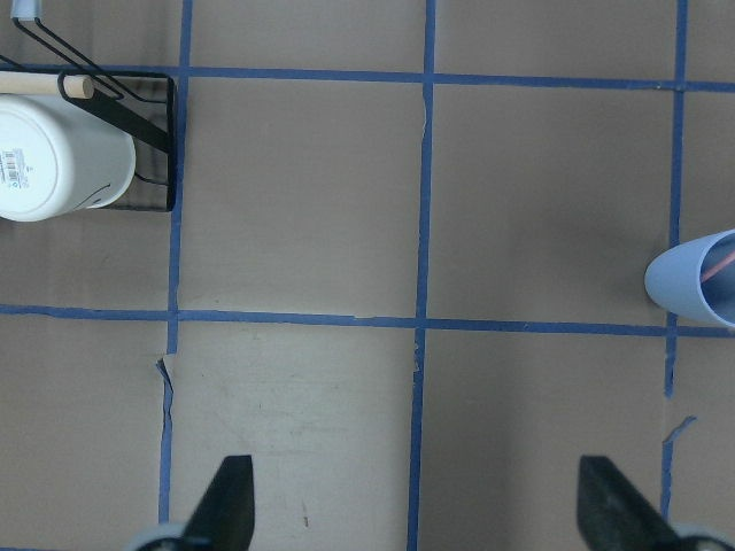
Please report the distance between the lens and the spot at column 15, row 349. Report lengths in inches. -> About 20.6 inches
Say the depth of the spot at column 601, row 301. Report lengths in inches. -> About 20.2 inches
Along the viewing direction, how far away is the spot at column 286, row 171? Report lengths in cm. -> About 52.2 centimetres
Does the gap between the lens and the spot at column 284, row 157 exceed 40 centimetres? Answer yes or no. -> Yes
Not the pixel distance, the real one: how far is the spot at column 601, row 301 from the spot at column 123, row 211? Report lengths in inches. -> About 18.6 inches
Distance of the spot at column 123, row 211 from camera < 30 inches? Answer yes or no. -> Yes
